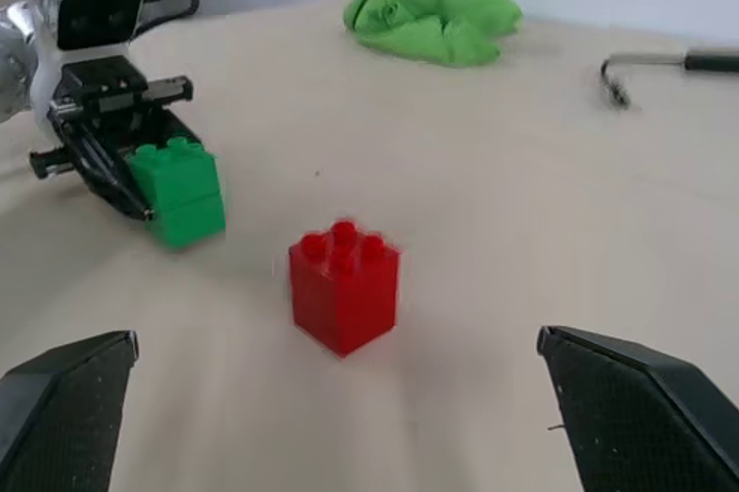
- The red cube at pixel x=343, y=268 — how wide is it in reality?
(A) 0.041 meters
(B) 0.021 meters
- (A) 0.041 meters
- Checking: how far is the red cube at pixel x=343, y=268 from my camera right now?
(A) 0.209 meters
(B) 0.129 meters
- (A) 0.209 meters
